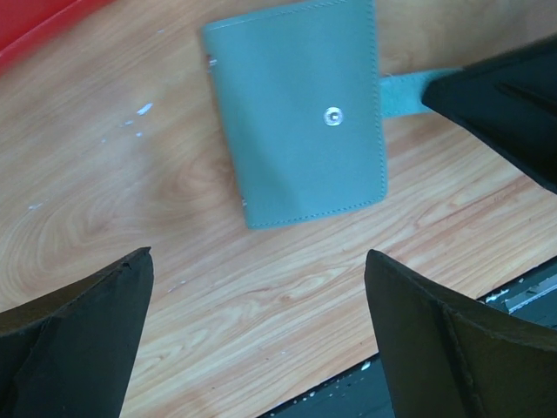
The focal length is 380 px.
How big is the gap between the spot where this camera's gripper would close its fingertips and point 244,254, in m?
0.074

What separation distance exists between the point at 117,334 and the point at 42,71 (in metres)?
0.138

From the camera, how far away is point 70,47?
0.568ft

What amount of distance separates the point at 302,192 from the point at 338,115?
0.043 m

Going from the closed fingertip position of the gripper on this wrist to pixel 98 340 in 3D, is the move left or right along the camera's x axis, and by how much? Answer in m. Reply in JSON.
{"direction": "left", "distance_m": 0.040}

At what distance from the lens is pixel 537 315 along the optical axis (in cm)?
26.9

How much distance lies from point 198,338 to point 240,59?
0.166m

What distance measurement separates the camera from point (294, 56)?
17.6 centimetres

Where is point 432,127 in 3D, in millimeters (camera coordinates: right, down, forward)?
(87, -46, 215)

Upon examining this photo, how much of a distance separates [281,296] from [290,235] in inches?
1.62

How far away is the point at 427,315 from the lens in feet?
0.317

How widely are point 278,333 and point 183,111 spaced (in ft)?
0.490

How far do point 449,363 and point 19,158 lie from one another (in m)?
0.206

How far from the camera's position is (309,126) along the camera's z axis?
0.621 feet

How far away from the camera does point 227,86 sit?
0.591ft

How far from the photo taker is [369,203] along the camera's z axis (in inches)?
8.29

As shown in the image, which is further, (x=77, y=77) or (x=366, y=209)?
(x=366, y=209)

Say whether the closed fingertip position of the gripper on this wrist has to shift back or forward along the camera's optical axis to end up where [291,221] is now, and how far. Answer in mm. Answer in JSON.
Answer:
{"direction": "forward", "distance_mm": 56}

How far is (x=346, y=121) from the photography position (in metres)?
0.192

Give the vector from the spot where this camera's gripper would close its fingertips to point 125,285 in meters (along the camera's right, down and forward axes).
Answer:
(-0.040, 0.005, -0.033)

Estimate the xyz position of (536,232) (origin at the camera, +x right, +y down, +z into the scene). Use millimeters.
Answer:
(168, 15, 250)

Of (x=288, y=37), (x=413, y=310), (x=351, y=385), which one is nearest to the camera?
(x=413, y=310)

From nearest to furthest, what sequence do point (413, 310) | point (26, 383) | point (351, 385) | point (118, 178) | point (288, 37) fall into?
point (26, 383)
point (413, 310)
point (288, 37)
point (118, 178)
point (351, 385)

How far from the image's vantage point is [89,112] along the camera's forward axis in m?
0.183

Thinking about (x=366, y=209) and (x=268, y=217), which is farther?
(x=366, y=209)

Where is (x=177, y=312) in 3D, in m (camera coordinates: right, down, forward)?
(-0.062, 0.063, 0.226)

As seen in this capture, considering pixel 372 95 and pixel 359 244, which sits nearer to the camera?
pixel 372 95
